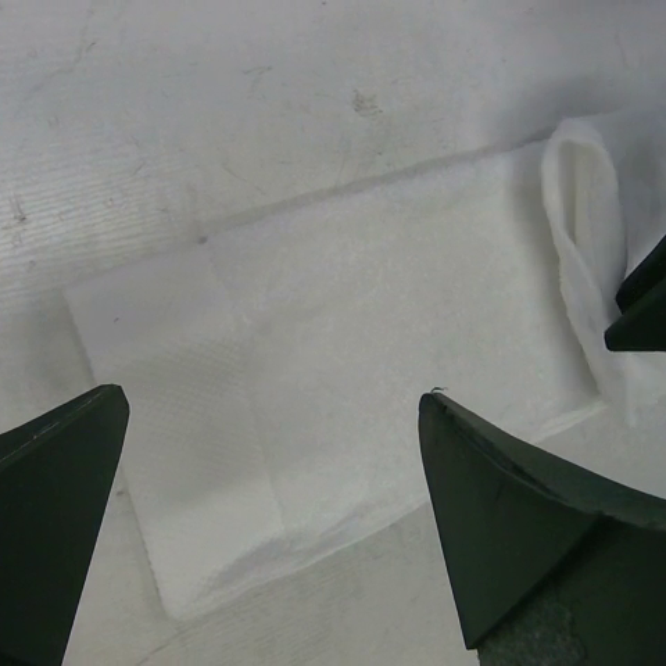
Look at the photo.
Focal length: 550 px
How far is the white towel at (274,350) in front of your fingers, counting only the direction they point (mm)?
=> about 108 millimeters
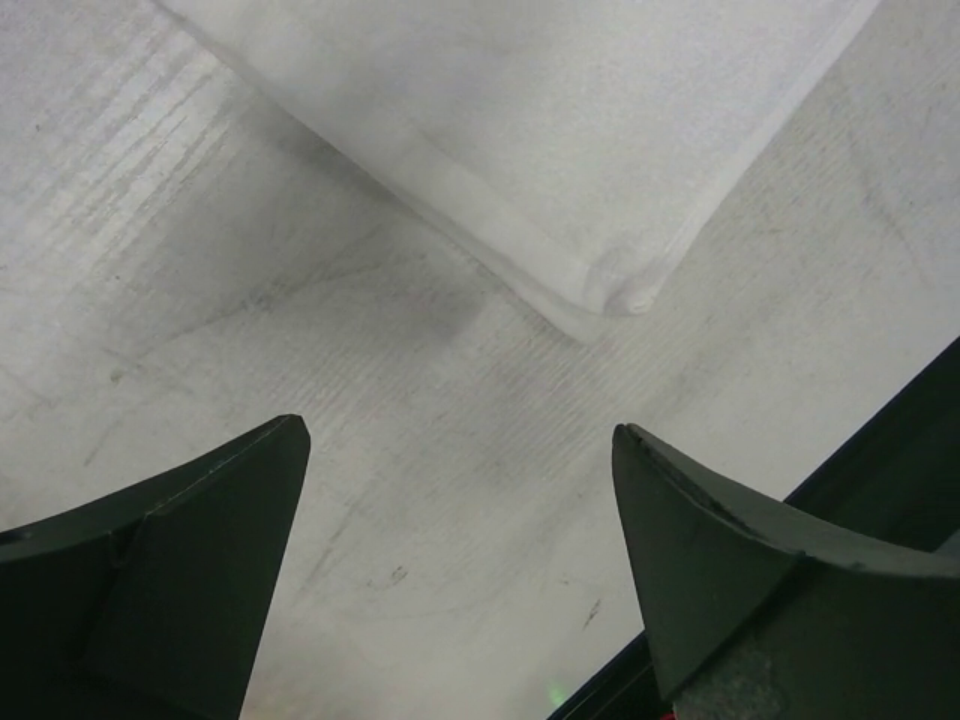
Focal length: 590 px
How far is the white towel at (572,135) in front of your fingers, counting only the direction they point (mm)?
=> about 98 millimeters
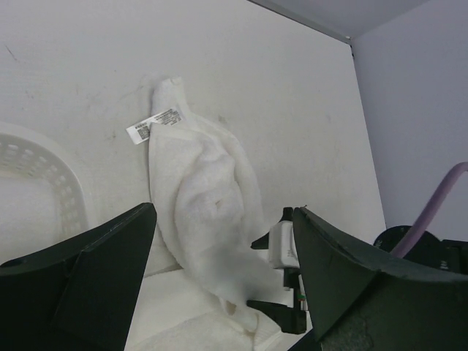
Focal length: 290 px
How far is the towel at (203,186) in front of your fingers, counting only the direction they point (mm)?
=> about 183 millimeters
